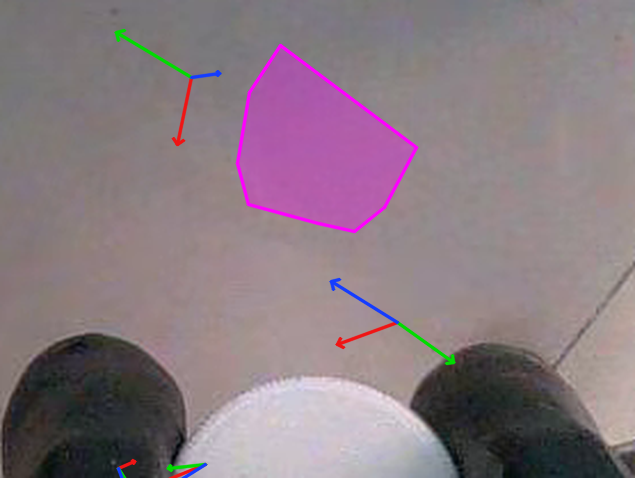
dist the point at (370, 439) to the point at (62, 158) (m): 0.587
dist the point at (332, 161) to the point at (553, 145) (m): 0.142
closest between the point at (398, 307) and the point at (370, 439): point at (370, 439)
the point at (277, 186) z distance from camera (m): 0.629
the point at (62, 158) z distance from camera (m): 0.640
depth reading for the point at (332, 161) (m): 0.626
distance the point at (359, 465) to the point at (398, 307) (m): 0.545
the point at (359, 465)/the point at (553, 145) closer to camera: point at (359, 465)
